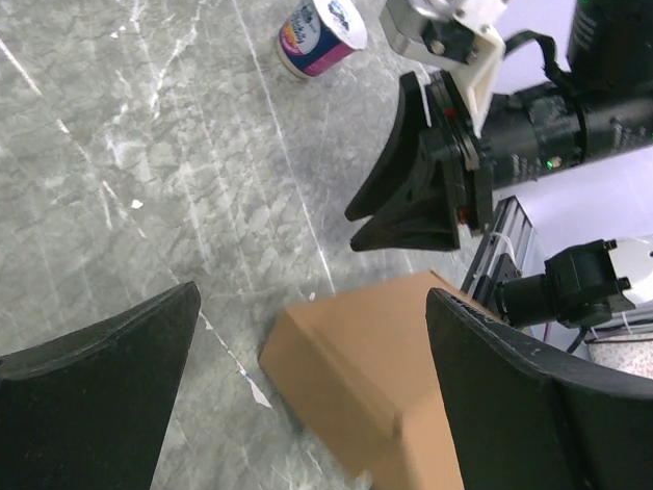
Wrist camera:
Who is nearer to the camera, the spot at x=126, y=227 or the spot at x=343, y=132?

The spot at x=126, y=227

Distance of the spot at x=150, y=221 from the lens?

244 mm

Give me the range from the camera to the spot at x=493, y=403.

90 mm

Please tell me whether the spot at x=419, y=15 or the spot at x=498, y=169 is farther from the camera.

The spot at x=498, y=169

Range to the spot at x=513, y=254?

648 mm

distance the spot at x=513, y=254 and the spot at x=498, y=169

453 mm

